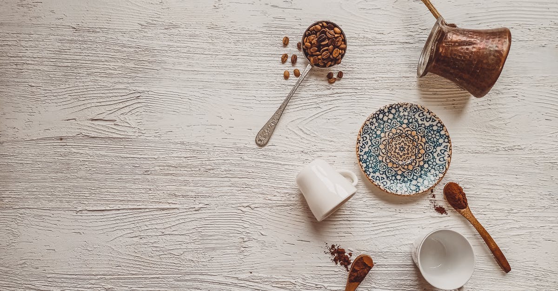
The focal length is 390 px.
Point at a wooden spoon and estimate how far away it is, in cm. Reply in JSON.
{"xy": [466, 212], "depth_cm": 47.4}
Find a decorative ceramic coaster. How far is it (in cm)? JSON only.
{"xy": [403, 149], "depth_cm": 47.3}
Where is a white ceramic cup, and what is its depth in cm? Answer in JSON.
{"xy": [444, 258], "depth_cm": 47.0}
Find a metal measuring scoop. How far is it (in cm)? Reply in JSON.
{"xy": [278, 113], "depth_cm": 47.6}
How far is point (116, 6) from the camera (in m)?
0.488
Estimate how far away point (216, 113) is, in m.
0.483
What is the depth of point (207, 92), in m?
0.484
